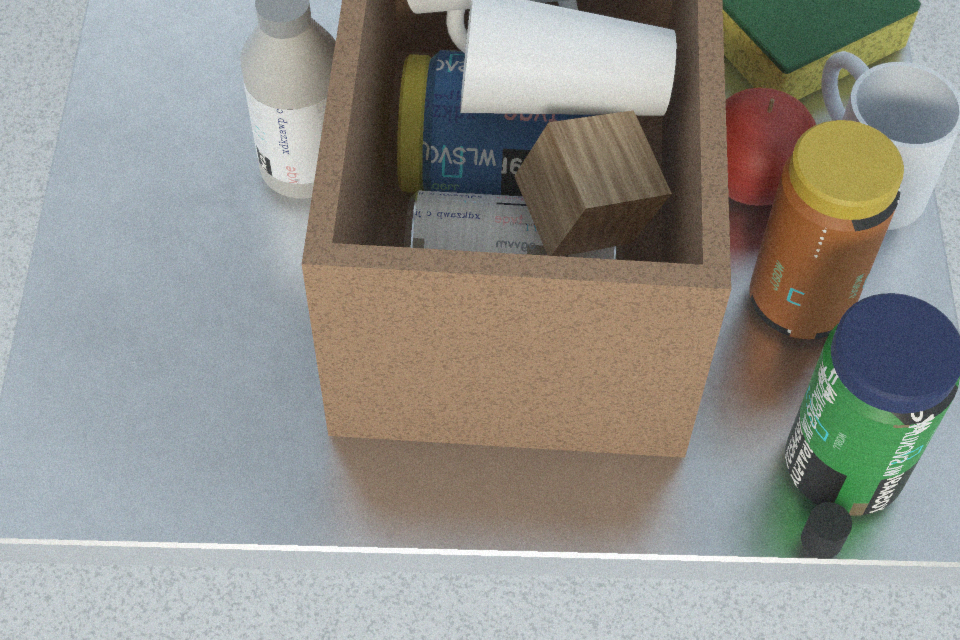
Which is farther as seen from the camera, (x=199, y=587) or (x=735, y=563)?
(x=199, y=587)

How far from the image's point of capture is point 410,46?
992 mm

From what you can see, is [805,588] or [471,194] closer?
[471,194]

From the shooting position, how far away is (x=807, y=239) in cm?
80.2

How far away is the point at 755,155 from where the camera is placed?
2.905ft

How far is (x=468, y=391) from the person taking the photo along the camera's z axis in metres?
0.79

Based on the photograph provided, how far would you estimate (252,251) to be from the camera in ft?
3.00

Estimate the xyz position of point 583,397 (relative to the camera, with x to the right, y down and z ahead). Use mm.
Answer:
(54, 41, 791)

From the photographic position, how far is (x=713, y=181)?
2.399ft

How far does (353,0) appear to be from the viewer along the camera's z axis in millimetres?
793

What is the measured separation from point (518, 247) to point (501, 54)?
11.1cm

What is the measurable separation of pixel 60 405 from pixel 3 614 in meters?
0.77

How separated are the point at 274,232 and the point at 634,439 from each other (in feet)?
0.85

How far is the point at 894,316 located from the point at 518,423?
0.21 meters

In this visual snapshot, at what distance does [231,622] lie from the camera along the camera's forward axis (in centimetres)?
153.2

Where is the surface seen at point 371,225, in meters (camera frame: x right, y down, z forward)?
(-0.064, -0.056, 0.889)

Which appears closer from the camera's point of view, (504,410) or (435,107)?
(504,410)
